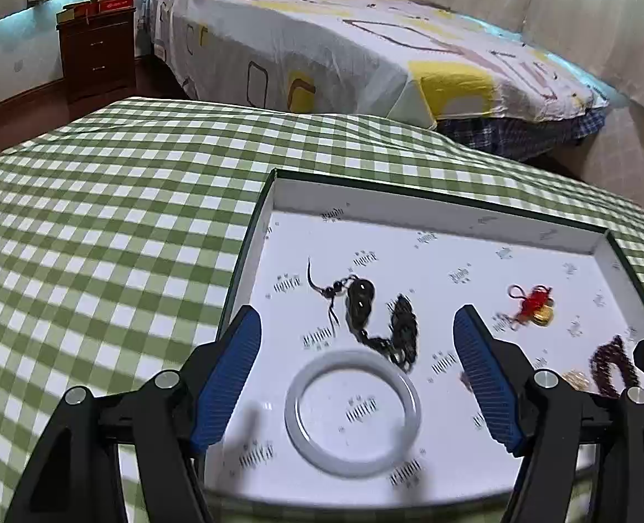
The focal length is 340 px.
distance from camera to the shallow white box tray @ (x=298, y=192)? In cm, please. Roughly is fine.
around 25 cm
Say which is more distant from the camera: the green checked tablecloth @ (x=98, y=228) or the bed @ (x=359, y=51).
the bed
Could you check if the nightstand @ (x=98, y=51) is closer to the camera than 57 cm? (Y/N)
N
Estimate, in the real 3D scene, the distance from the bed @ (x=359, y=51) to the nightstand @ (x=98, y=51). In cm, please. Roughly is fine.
around 170 cm
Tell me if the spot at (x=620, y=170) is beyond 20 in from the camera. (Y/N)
Y
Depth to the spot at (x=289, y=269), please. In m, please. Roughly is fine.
around 0.22 m
